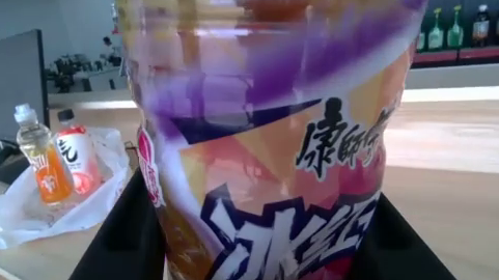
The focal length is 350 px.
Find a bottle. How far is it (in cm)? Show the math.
Pixel: (73, 139)
Endpoints: (63, 157), (92, 146)
Apparent size = √((92 − 63)² + (157 − 146)²) = 31 px
True size ≈ 5.8 cm
Distance = focal length × true size ÷ apparent size = 350 × 5.8 ÷ 31 = 65.5 cm
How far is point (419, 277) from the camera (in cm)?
7.3
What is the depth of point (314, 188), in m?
0.07
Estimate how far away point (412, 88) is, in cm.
47.3
